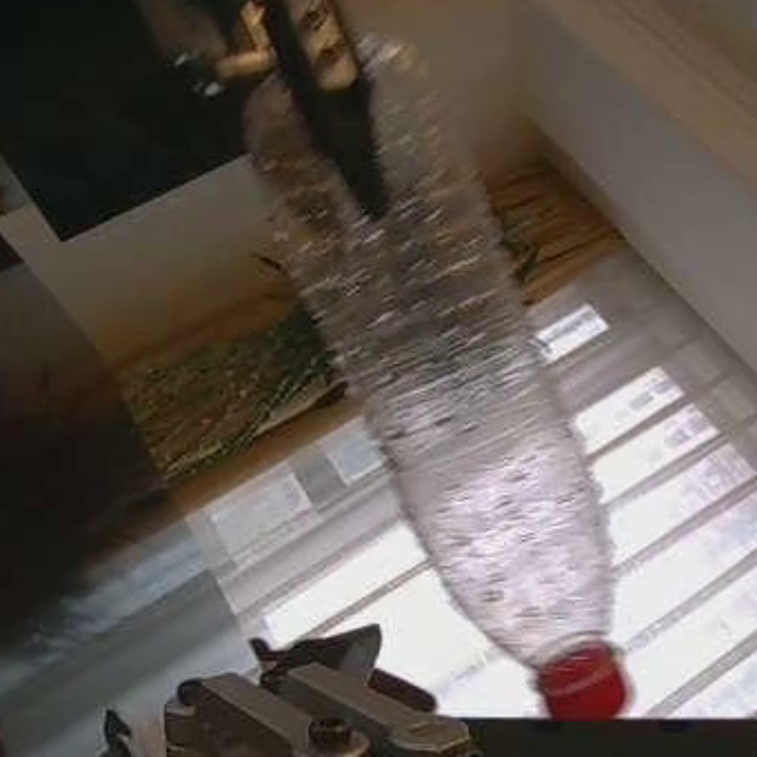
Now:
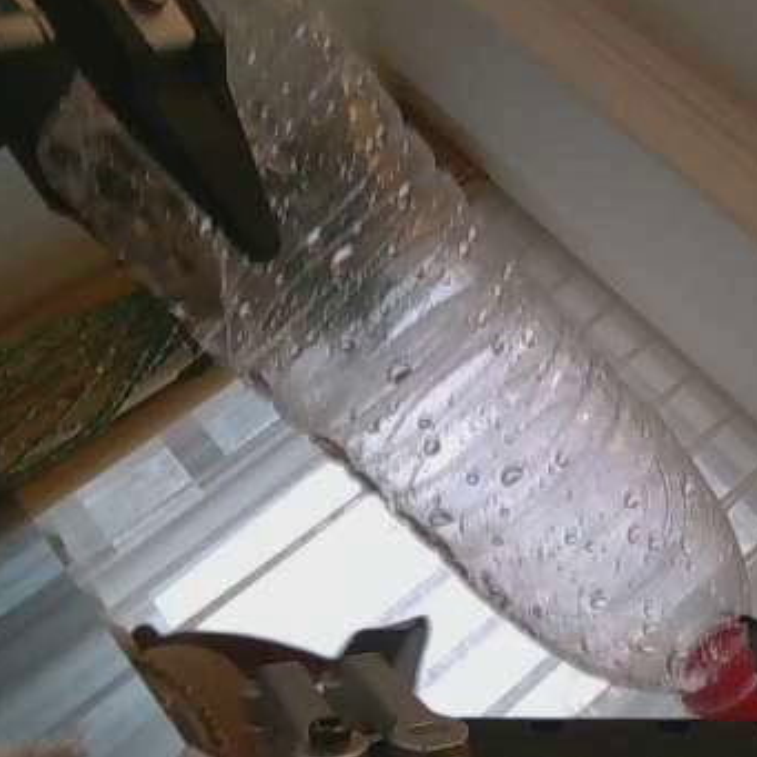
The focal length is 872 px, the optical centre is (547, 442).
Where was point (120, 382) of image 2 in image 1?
[260, 406]
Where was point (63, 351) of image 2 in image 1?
[212, 373]
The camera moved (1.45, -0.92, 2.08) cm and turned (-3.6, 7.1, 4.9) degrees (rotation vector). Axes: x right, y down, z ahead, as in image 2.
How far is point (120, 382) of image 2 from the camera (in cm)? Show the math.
In image 1: (260, 406)
Lens distortion: small
With the camera's turn undone = (260, 406) rotated by (3.6, -7.1, -4.9) degrees = (129, 379)
Shift in x = 129 - 120 = 9 px, too small to triangulate
Estimated depth ≈ 204.0 cm
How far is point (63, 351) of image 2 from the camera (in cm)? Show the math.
In image 1: (212, 373)
Lens distortion: small
With the camera's turn undone = (212, 373) rotated by (3.6, -7.1, -4.9) degrees = (71, 347)
Shift in x = 71 - 63 = 8 px, too small to triangulate
Estimated depth ≈ 200.8 cm
